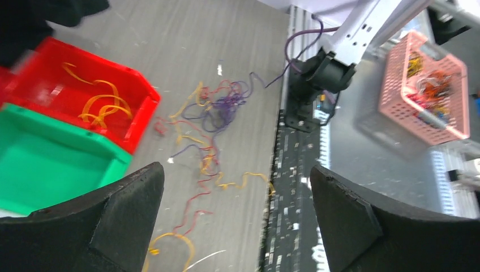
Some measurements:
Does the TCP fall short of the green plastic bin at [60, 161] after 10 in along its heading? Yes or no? No.
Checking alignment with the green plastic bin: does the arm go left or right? Left.
